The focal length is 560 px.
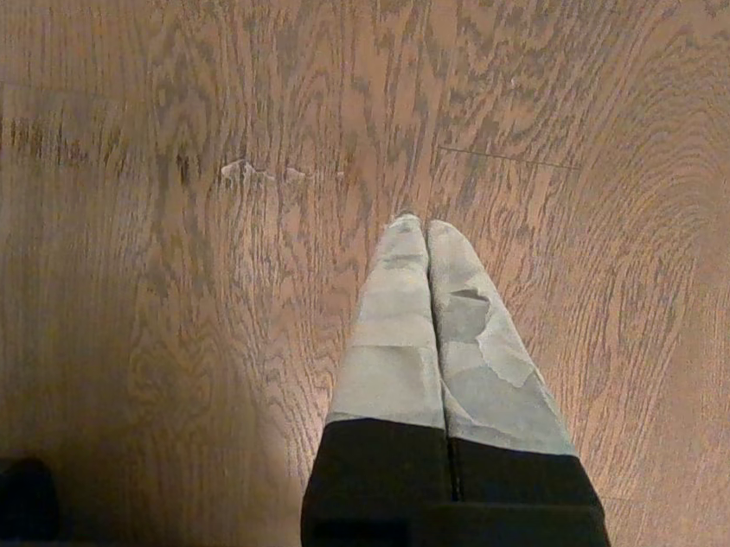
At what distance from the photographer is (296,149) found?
496mm

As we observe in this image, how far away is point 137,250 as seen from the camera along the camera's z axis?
517 mm

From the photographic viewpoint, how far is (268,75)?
482mm

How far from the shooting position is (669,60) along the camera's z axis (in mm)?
478

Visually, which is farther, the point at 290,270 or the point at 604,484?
the point at 604,484

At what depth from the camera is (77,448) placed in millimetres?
563

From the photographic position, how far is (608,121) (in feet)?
1.607

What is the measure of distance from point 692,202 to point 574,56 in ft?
0.571

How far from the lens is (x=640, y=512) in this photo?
579 mm

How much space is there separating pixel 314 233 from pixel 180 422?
0.233 meters

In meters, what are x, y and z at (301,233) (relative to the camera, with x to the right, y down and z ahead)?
(-0.058, -0.037, 0.513)

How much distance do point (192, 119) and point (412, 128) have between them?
194mm

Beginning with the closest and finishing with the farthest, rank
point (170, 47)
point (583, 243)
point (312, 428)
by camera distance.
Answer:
point (170, 47), point (583, 243), point (312, 428)

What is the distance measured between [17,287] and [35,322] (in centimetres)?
3.7

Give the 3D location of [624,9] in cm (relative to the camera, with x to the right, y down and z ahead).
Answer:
(22.2, -22.6, 46.9)

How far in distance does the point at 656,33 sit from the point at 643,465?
417 millimetres

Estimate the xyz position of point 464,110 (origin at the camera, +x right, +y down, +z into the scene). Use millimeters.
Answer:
(87, -144, 488)

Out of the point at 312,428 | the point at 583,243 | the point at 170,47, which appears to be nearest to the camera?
the point at 170,47

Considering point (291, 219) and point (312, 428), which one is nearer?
point (291, 219)

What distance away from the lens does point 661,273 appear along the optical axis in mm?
521

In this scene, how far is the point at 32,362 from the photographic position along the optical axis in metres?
0.542

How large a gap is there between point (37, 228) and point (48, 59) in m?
0.150

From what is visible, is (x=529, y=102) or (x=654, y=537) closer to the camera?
(x=529, y=102)
